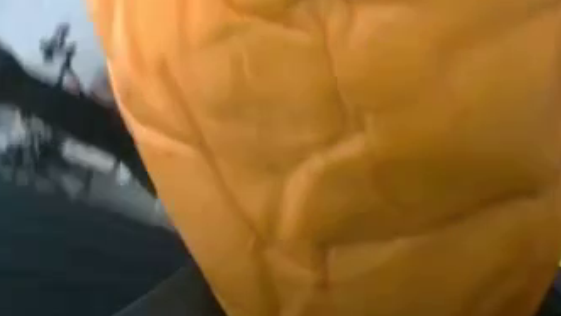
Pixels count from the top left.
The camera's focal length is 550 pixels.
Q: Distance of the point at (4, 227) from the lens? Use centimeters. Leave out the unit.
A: 208
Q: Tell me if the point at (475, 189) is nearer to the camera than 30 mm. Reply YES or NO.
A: NO
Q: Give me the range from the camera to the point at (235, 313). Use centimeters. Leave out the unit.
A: 6
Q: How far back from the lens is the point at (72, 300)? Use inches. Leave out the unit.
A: 83
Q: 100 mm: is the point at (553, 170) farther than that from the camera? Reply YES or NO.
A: NO
